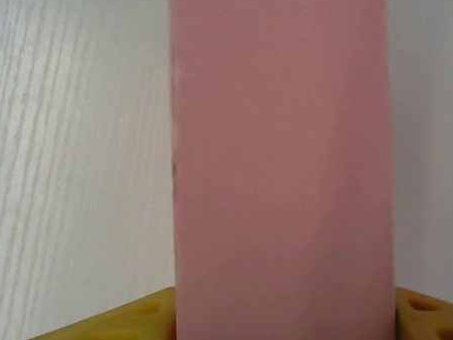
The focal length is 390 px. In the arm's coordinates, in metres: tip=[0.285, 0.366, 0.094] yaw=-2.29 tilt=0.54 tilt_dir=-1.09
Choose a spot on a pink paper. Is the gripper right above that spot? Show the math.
Pink paper: at (286, 317)
Where the gripper would land: (289, 310)
Error right in the picture ≈ -0.005 m
Error up in the picture ≈ 0.005 m
Picture right, in the arm's axes = (cos(yaw), sin(yaw)) = (cos(-2.29), sin(-2.29)) = (-0.659, -0.752)
Picture up, in the arm's axes = (-sin(yaw), cos(yaw)) = (0.752, -0.659)
Move = error right * picture right + error up * picture up = -0.005 * (-0.659, -0.752) + 0.005 * (0.752, -0.659) = (0.007, 0.000) m
Goal = tip + move = (0.285, 0.366) + (0.007, 0.000) = (0.292, 0.366) m
Distance to move = sqrt(0.007^2 + 0.000^2) = 0.007 m
Lined up (within 0.02 m)? 0.007 < 0.02, so yes
